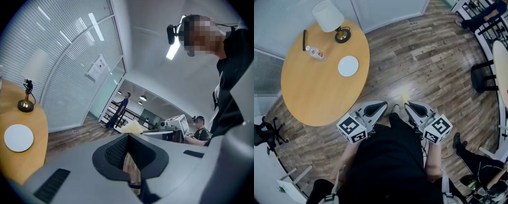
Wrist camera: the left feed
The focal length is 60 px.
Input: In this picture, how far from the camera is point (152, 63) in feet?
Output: 6.7 feet
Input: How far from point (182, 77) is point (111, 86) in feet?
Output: 8.6 feet
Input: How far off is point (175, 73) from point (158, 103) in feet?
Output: 7.7 feet
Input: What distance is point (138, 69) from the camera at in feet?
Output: 8.4 feet
